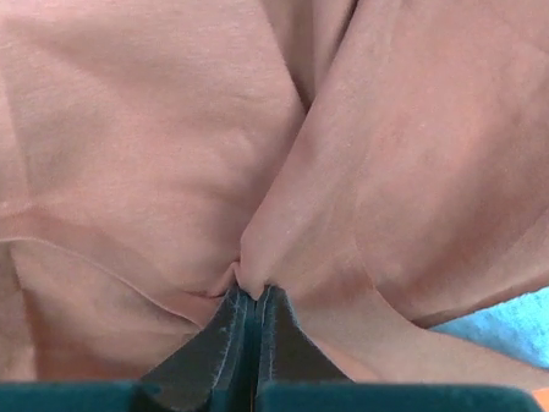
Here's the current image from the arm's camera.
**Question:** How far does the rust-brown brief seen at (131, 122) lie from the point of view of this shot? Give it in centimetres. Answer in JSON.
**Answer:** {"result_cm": 13.3}

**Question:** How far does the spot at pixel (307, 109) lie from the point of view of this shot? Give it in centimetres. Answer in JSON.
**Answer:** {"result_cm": 13.9}

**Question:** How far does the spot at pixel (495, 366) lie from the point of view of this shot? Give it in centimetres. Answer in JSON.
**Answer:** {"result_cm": 16.6}

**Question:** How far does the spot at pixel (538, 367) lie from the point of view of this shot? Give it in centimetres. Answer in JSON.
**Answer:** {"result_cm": 16.8}

